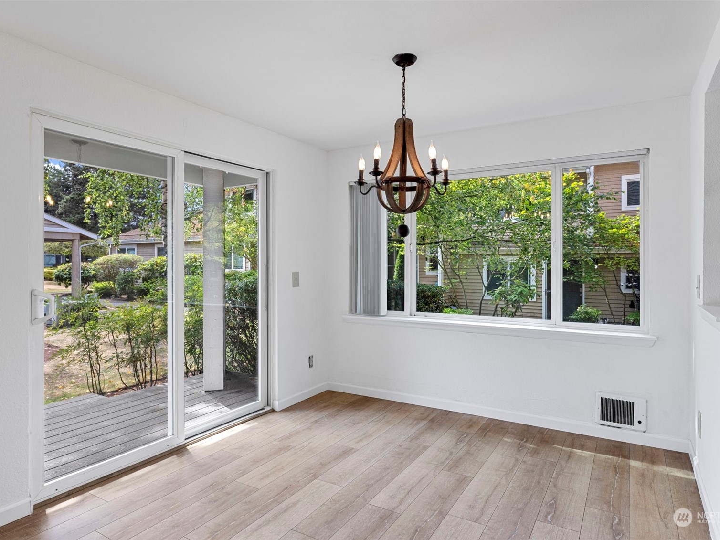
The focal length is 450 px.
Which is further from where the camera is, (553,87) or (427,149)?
(427,149)

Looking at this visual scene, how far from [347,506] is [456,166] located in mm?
2887

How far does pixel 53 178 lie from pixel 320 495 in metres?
2.39

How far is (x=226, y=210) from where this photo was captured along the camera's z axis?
376 centimetres

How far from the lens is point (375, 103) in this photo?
331 cm

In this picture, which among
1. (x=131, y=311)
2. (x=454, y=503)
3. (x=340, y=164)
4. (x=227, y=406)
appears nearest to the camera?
(x=454, y=503)

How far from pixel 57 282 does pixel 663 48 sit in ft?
11.9

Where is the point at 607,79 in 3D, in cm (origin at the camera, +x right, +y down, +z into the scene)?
(158, -122, 288)

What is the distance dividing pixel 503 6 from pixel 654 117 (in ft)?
6.25

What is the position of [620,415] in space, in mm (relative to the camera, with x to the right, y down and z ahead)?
(1950, 1088, 3377)

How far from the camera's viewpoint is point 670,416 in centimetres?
322

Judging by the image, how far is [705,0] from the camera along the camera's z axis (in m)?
2.00

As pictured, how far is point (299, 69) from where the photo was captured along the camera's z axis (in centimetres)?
274

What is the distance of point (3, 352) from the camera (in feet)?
7.66

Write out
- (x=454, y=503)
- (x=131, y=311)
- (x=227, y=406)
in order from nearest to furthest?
(x=454, y=503)
(x=131, y=311)
(x=227, y=406)

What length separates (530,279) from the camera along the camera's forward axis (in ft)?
12.7

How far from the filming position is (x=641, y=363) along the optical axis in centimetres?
332

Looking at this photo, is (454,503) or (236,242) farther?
(236,242)

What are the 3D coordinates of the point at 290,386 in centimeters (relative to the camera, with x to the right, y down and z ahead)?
(-66, 111, 430)

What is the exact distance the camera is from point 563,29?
2.26 m

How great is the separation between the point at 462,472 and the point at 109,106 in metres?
3.18

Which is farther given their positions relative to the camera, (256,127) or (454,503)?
(256,127)

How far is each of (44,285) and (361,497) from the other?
2158 mm
